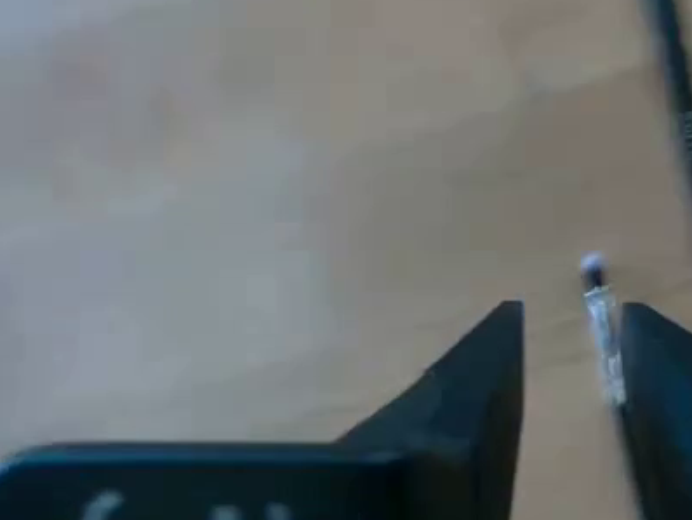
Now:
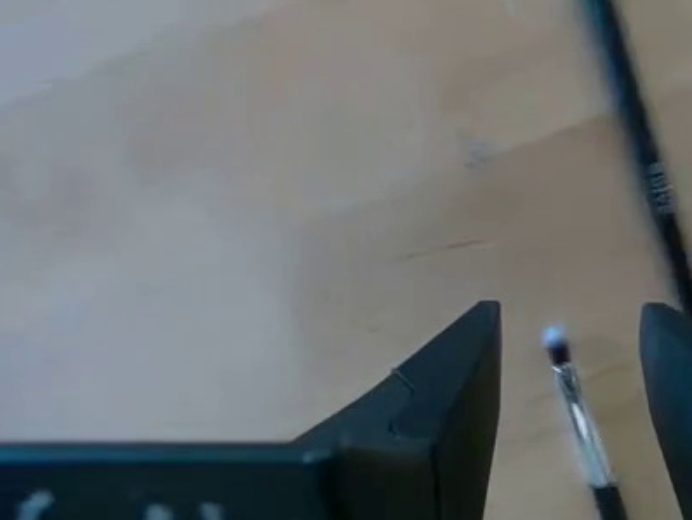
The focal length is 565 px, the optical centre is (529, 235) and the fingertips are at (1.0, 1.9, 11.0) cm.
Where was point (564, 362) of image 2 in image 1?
[599, 285]
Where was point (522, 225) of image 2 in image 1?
[568, 159]
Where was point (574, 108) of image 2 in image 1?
[624, 55]
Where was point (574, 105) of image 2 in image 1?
[624, 52]
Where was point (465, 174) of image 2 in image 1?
[519, 110]
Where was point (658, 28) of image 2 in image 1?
out of view
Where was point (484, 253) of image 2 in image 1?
[532, 183]
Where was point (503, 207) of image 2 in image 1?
[552, 142]
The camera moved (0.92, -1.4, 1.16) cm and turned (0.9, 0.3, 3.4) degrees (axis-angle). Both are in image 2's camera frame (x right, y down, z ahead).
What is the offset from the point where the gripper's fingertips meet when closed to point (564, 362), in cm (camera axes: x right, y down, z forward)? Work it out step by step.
Match in image 1: (599, 285)
Lens distortion: small
Without the rotation = (599, 285) rotated by (-0.9, -0.3, -3.4) degrees = (599, 290)
Disparity in y = 290 - 362 = -72 px
Pixels from centre = 290 - 235 = 55 px
Depth = (focal length * move down - pixels from centre * move ahead) / disparity = (565 * (-1.4) - 55 * 1.16) / (-72) = (-791 - 63.8) / (-72) = -854.8 / (-72) = 11.9 cm
Right of the camera = (x - centre x) * depth / focal length = (564 - 529) * 11.9 / 565 = 0.7 cm
Down from the camera = (y - centre y) * depth / focal length = (362 - 235) * 11.9 / 565 = 2.7 cm
From the fingertips = (right, down, depth) - fingertips = (0.7, 2.7, 11.9) - (1.0, 1.9, 11.0) = (-0.3, 0.8, 0.9) cm
Would the fingertips close on that exact spot? maybe
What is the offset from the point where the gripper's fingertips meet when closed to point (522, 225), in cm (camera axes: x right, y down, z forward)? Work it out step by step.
Match in image 1: (568, 159)
Lens distortion: small
Without the rotation = (568, 159) rotated by (-0.9, -0.3, -3.4) degrees = (561, 166)
Disparity in y = 166 - 225 = -59 px
Pixels from centre = 166 - 235 = -69 px
Depth = (focal length * move down - pixels from centre * move ahead) / disparity = (565 * (-1.4) - (-69) * 1.16) / (-59) = (-791 - (-80.04)) / (-59) = -710.96 / (-59) = 12.1 cm
Right of the camera = (x - centre x) * depth / focal length = (522 - 529) * 12.1 / 565 = -0.1 cm
Down from the camera = (y - centre y) * depth / focal length = (225 - 235) * 12.1 / 565 = -0.2 cm
From the fingertips = (right, down, depth) - fingertips = (-0.1, -0.2, 12.1) - (1.0, 1.9, 11.0) = (-1.1, -2.1, 1.1) cm
Would the fingertips close on that exact spot? no
